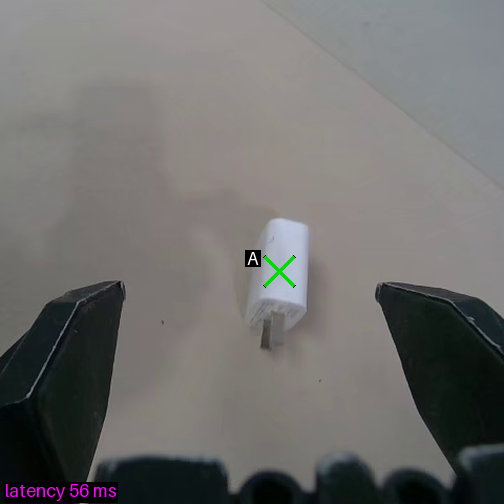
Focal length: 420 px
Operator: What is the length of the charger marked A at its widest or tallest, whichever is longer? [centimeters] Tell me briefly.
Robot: 7.1 centimetres, roughly.
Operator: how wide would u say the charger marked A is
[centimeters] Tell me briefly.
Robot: Around 3.0 centimetres across.
